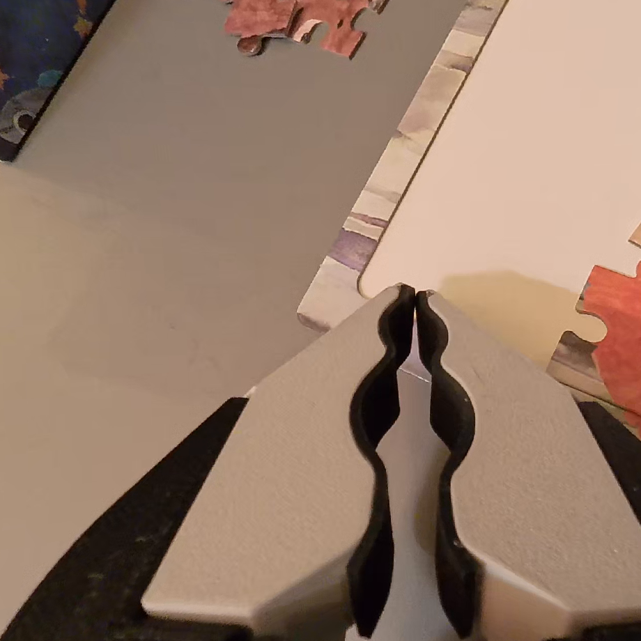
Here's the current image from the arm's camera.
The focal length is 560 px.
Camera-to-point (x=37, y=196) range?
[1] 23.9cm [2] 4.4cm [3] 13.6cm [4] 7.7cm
[1]
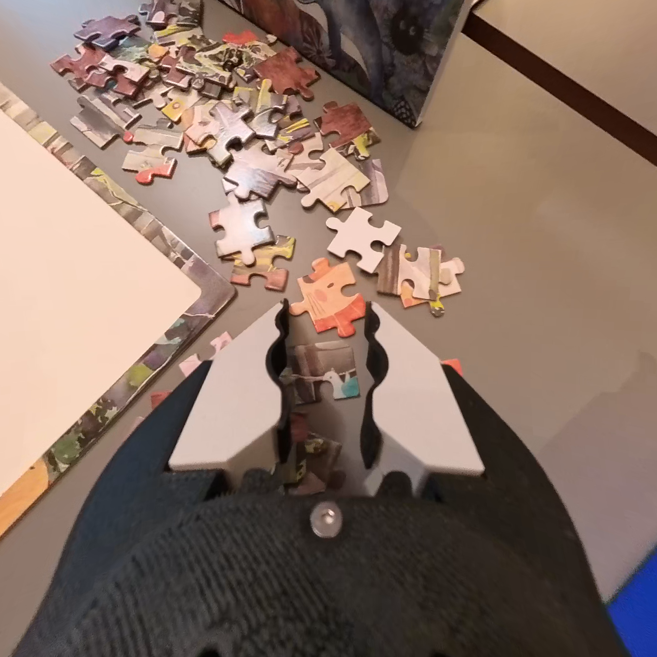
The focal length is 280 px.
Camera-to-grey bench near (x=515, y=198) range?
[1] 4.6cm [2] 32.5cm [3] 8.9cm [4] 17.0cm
[4]
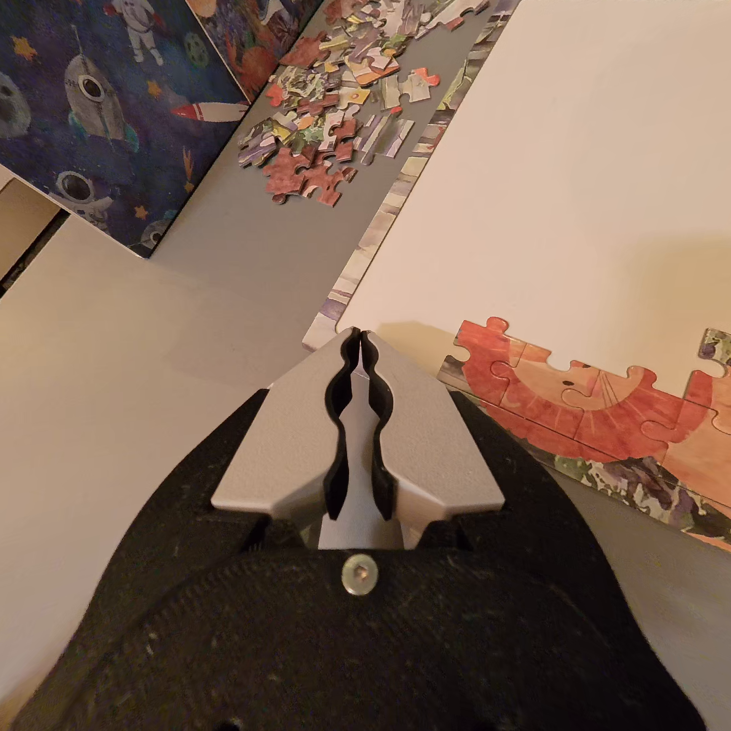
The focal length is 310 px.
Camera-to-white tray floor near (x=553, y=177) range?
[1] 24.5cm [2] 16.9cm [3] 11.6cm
[2]
